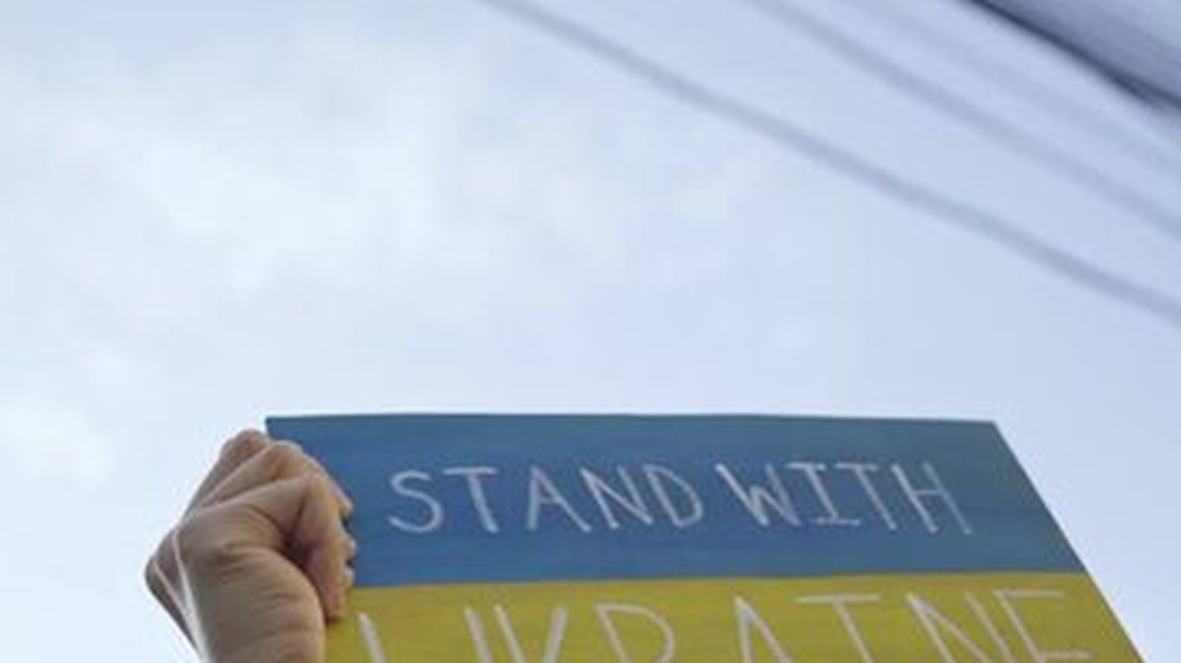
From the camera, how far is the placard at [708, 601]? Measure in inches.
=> About 30.9 inches.
